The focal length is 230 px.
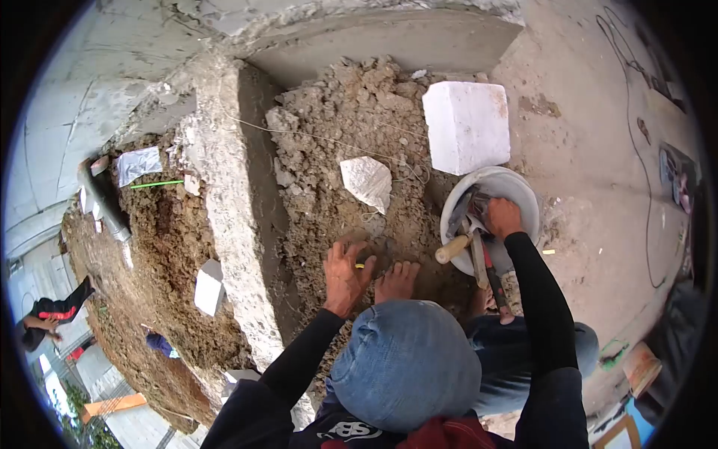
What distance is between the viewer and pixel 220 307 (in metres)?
0.71

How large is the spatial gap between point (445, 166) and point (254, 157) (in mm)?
395

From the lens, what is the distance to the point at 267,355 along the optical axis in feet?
1.61

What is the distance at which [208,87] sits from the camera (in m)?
0.31

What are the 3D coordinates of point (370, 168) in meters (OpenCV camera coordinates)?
(0.029, -0.145, 0.470)

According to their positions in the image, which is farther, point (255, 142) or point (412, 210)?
point (412, 210)

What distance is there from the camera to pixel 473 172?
0.44m

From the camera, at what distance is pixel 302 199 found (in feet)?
1.56

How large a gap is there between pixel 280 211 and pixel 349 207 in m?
0.16

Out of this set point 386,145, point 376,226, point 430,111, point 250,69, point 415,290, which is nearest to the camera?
point 250,69

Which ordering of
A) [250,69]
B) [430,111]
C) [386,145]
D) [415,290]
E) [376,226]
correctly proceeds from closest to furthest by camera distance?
[250,69]
[430,111]
[386,145]
[376,226]
[415,290]

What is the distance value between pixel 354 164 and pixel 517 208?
0.39m

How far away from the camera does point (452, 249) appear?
42.9 centimetres

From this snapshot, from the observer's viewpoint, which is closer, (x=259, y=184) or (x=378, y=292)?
(x=259, y=184)

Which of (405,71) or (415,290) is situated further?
(415,290)

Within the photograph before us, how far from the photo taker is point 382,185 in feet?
1.60

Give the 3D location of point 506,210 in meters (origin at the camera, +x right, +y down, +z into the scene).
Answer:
(0.339, -0.062, 0.440)

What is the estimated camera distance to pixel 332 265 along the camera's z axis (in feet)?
1.55

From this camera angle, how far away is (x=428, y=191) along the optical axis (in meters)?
0.62

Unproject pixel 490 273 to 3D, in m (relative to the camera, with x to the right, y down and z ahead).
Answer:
(0.310, 0.083, 0.463)

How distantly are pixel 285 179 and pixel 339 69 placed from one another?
0.28 metres

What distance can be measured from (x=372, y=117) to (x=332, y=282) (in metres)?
0.38

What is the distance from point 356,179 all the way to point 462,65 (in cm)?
39.4
